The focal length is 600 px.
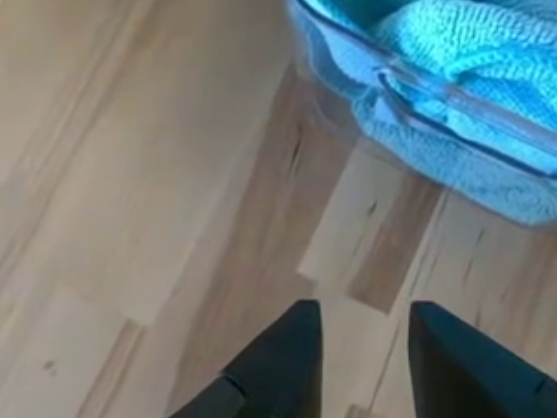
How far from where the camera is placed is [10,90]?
0.274 meters

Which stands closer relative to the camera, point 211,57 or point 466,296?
point 466,296

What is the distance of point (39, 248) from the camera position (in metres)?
0.257

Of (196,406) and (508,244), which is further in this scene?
(508,244)

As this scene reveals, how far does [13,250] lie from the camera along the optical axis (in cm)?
25.7

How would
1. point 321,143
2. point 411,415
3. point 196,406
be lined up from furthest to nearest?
point 321,143 → point 411,415 → point 196,406

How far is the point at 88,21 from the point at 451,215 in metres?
0.188

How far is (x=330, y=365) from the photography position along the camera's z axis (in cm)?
24.4

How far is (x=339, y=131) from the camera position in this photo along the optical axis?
26.8 centimetres

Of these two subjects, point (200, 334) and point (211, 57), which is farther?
point (211, 57)

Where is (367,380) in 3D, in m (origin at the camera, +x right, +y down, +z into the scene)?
(0.037, 0.071, 0.243)

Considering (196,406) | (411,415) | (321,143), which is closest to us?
(196,406)

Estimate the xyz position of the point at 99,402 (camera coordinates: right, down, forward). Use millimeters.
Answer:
(-72, 78, 242)

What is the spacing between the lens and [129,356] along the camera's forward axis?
24.6 centimetres

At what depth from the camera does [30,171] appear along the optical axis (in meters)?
0.265

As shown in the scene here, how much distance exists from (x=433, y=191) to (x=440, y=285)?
1.64 inches

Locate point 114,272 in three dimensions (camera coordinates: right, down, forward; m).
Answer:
(-0.069, 0.027, 0.254)

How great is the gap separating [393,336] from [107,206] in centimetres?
13.4

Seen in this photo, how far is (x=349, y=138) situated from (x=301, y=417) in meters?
0.208

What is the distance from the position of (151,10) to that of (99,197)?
0.091 metres

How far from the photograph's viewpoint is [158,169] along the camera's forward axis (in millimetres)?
265

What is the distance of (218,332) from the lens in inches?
9.77

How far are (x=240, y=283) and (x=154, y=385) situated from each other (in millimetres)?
54
